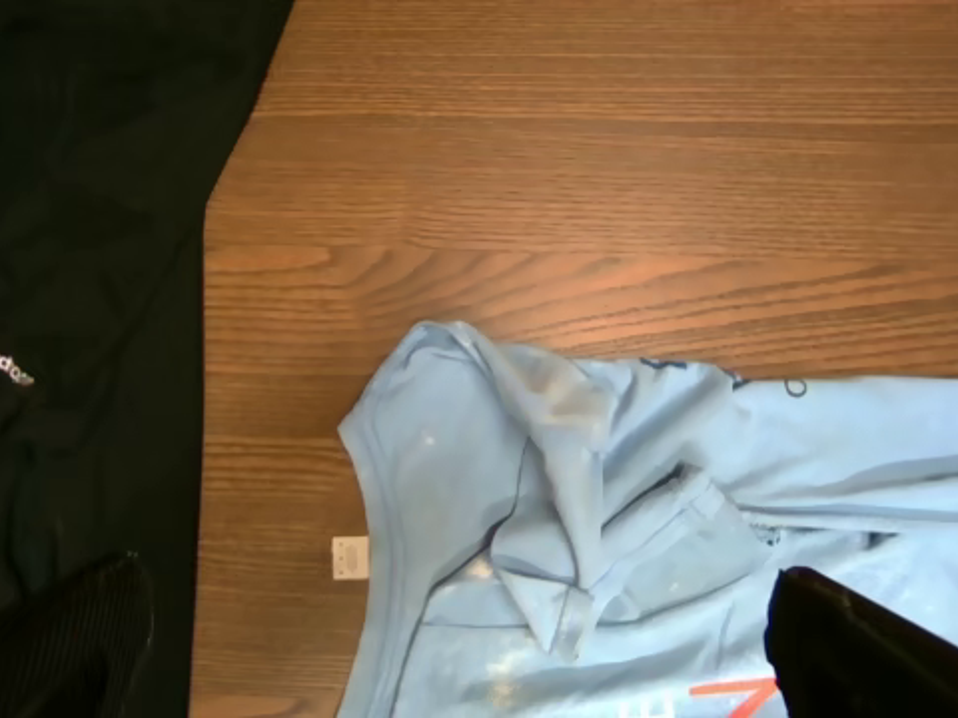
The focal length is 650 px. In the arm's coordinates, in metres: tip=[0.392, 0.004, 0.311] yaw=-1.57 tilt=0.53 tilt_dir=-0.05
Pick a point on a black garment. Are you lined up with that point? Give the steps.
Black garment: at (2, 300)
Where the gripper would land: (446, 452)
Gap right in the picture ≈ -0.275 m
Gap up in the picture ≈ 0.090 m
Picture right, in the arm's axes = (cos(yaw), sin(yaw)) = (cos(-1.57), sin(-1.57)) = (0.001, -1.000)
Picture up, in the arm's axes = (-sin(yaw), cos(yaw)) = (1.000, 0.001)
Move = gap right × picture right + gap up × picture up = -0.275 × (0.001, -1.000) + 0.090 × (1.000, 0.001) = (0.090, 0.275) m
New position = tip + move = (0.392, 0.004) + (0.090, 0.275) = (0.482, 0.279) m
Length of the move = √(0.090² + 0.275²) = 0.289 m
Lined up (within 0.02 m)? 0.289 ≥ 0.02, so no
